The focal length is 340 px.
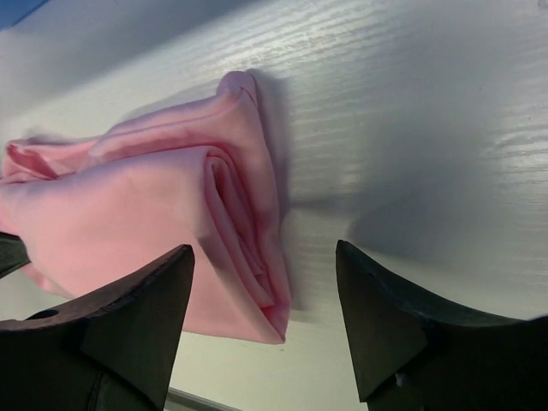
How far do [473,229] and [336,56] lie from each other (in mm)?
84

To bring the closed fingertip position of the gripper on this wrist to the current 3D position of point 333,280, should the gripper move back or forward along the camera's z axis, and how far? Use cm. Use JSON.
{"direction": "forward", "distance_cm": 2.1}

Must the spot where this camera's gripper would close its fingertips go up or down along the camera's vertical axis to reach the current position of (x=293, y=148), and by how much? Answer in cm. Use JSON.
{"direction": "up", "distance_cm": 4.5}

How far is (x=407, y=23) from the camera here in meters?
0.11

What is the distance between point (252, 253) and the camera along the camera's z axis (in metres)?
0.16

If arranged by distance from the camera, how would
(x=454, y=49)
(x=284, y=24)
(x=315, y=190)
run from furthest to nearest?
(x=315, y=190) > (x=284, y=24) > (x=454, y=49)

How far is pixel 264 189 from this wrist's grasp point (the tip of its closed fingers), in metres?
0.03

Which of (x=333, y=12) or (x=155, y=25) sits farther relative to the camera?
(x=155, y=25)

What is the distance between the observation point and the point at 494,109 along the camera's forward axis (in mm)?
109

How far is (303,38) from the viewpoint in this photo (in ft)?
0.42

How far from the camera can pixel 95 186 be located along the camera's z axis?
6.42 inches

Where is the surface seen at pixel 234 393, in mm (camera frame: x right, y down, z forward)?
(-33, 148, 268)

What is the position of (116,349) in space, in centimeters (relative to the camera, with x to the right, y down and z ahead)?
(-3.7, 3.3, 7.7)

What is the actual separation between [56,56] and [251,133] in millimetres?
141

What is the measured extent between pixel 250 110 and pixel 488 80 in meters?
0.09

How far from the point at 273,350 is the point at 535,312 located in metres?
0.15

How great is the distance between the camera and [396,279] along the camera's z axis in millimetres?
99

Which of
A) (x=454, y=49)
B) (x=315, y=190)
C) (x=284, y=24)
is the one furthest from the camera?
(x=315, y=190)

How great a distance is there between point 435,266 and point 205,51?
136 mm

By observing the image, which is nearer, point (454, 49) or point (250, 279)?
point (454, 49)

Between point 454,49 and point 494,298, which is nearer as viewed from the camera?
point 454,49

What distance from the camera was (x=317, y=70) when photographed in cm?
13.0

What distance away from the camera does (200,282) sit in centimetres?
16.2

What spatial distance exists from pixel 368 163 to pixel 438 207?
1.25 inches

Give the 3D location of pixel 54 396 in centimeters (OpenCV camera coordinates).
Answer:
(-4.0, 3.4, 6.0)

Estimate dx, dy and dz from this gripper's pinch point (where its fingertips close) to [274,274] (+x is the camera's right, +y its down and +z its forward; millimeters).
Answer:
(5, 14, 19)

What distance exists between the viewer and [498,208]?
0.397ft
